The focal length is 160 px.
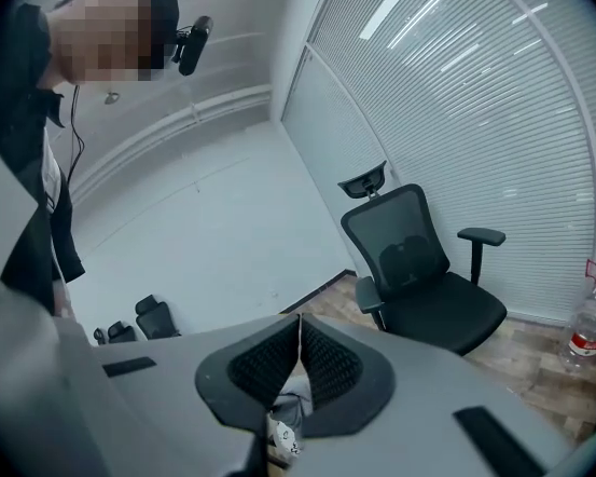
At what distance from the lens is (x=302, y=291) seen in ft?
7.263

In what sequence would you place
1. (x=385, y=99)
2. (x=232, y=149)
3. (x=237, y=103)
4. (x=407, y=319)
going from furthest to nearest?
(x=232, y=149) → (x=237, y=103) → (x=385, y=99) → (x=407, y=319)

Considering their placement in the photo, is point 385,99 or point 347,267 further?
point 347,267

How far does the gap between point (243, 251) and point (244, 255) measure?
44 millimetres

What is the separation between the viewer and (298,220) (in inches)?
86.09

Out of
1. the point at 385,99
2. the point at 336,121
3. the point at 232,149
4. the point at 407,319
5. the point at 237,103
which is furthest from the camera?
the point at 232,149

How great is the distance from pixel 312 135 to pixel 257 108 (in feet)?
4.123

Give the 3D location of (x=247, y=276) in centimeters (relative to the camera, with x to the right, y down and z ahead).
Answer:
(-65.5, 49.5, 204.5)

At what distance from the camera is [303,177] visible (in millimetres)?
2170

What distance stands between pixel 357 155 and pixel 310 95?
76.6cm

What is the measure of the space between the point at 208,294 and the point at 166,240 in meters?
0.887

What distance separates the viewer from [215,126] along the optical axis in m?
1.936

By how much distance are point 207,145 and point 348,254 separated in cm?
247.2

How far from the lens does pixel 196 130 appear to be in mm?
1877

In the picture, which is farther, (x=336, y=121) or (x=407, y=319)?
(x=336, y=121)

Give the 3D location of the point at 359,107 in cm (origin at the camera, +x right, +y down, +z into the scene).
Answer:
(42.9, -92.8, 92.6)

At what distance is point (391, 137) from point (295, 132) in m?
1.335

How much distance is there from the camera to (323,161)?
1.649 meters

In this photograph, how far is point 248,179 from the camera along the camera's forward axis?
6.734ft

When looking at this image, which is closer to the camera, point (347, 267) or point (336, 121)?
point (336, 121)

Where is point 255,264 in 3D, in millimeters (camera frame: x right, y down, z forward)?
(-544, 342, 2071)

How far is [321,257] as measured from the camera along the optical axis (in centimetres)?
227.1

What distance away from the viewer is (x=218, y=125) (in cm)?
194.8
